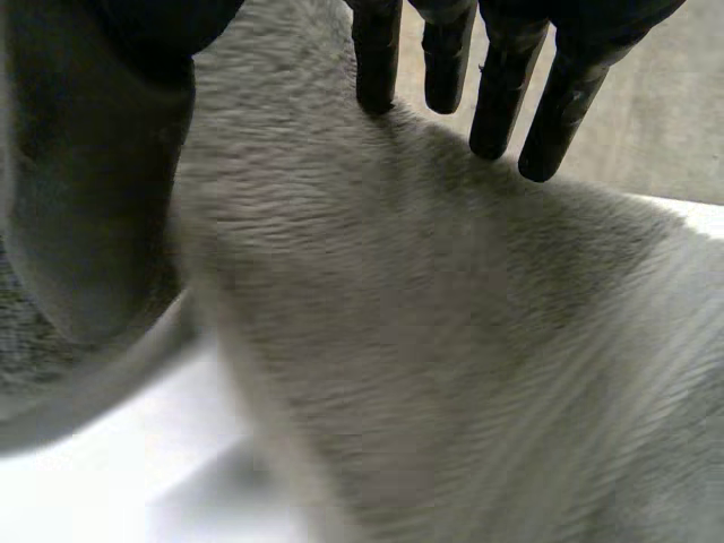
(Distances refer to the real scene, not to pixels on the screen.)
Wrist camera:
* **pixel x=636, y=140 → pixel x=632, y=71 length:** 0.085 m
* **distance pixel x=637, y=164 to pixel x=673, y=147:** 0.043 m
* **distance camera to pixel x=632, y=71:** 0.556 m
* **pixel x=637, y=164 range from camera:** 0.582 m
* **pixel x=655, y=169 depth (from camera):** 0.571 m
* **pixel x=673, y=147 depth:** 0.553 m
* **pixel x=643, y=135 depth from viewpoint:** 0.569 m
